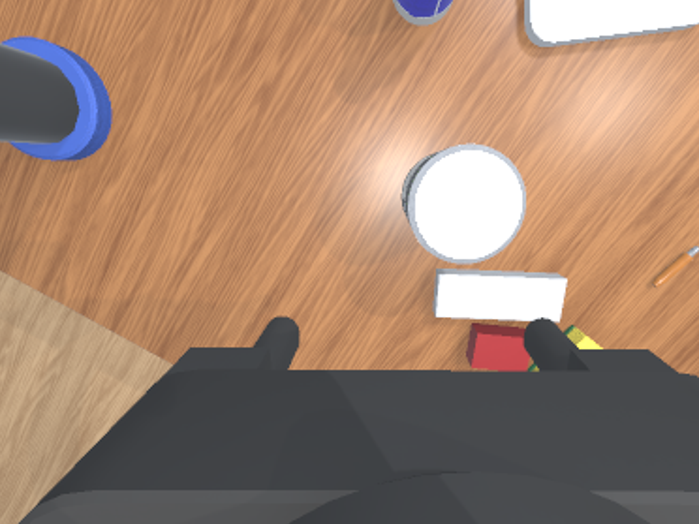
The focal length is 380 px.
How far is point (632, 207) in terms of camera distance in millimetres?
323

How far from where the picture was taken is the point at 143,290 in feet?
1.265

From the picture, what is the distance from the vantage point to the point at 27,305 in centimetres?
111.7

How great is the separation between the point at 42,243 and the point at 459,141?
38.9 cm

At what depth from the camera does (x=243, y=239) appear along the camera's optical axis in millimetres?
365

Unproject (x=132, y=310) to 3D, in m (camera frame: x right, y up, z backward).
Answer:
(-0.206, -0.049, -0.392)

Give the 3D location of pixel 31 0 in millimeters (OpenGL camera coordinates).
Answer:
(-245, 202, -338)

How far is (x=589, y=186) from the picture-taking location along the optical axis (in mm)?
323

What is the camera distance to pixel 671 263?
32.5 cm

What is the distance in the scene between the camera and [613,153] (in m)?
0.315

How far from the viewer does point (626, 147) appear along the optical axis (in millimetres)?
313

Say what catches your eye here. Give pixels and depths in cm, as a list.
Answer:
- can (465, 203): 23.1 cm
- plug (675, 267): 32.2 cm
- block (498, 295): 33.0 cm
